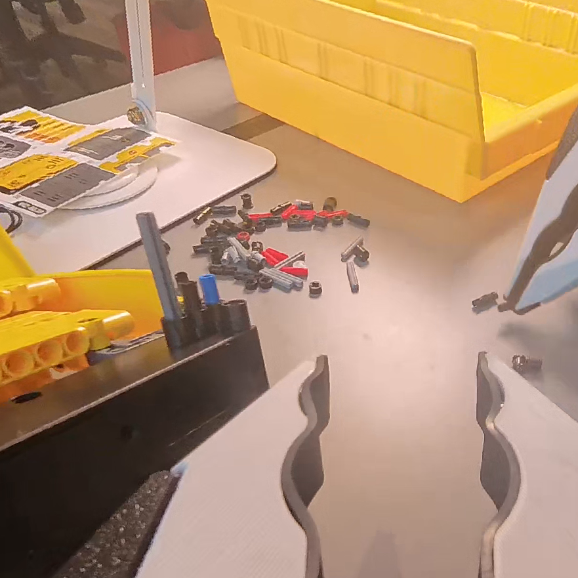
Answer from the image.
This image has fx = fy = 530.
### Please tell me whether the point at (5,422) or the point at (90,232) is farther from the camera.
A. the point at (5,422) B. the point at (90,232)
B

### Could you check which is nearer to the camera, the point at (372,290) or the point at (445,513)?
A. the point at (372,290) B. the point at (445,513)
B

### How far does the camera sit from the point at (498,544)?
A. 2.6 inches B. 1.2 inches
A

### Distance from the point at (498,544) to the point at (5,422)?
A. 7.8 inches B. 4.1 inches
B

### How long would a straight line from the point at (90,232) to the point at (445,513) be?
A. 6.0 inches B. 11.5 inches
B

